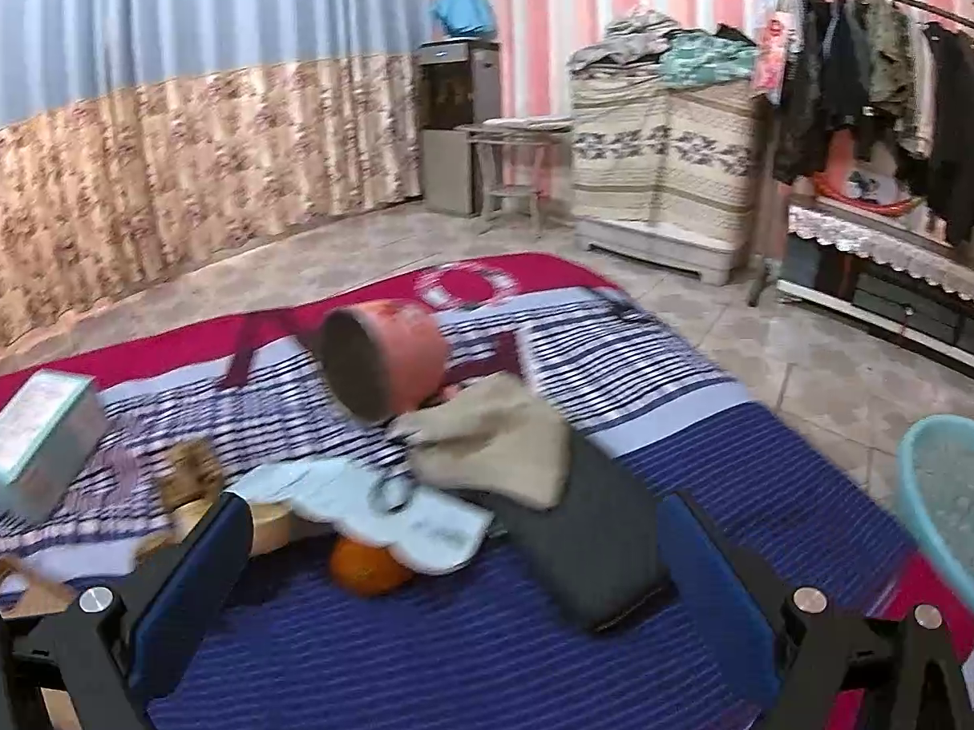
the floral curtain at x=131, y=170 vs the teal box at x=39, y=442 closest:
teal box
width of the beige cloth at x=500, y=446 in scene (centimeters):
9
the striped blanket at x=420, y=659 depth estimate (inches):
7
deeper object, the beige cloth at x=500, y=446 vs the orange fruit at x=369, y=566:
beige cloth
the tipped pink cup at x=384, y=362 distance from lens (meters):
0.29
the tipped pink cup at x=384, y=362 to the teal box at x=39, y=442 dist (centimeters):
24
